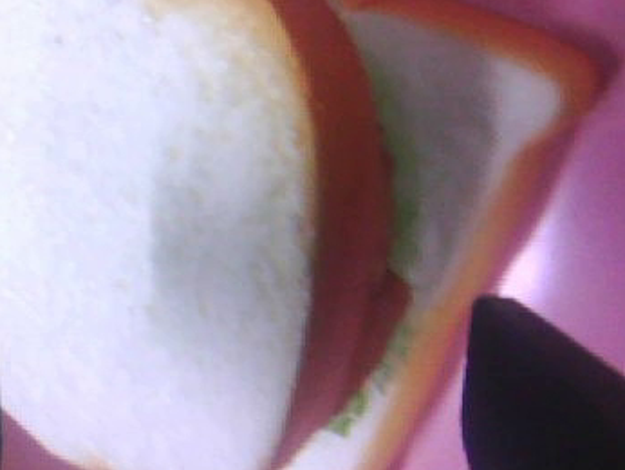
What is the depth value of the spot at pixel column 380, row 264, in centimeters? The depth is 15cm.
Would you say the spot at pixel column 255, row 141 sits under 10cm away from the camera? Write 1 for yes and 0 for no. 0
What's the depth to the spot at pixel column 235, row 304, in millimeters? It's 140mm away.
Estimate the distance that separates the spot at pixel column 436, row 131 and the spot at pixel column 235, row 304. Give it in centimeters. approx 4cm
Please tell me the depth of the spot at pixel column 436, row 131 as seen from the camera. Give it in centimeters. I'd estimate 15cm.
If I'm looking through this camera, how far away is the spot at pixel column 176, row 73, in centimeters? I'd say 13cm.
